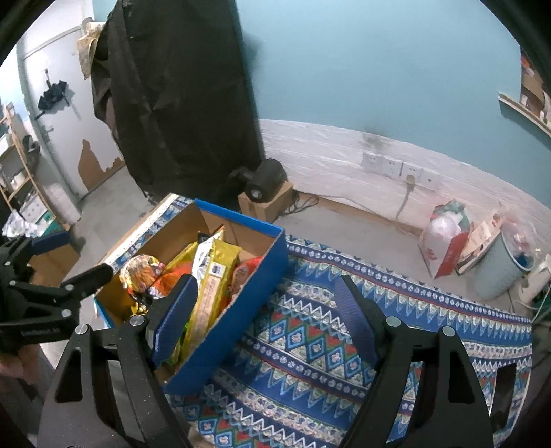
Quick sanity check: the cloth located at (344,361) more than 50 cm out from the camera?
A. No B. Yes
A.
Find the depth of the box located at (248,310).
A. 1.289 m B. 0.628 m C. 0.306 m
C.
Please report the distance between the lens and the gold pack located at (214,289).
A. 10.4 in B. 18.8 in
A.
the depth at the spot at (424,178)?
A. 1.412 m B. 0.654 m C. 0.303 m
B.
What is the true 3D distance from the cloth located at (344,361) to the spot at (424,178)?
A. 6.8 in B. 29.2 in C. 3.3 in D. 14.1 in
B.
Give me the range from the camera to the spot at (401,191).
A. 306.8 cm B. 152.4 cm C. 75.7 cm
C.
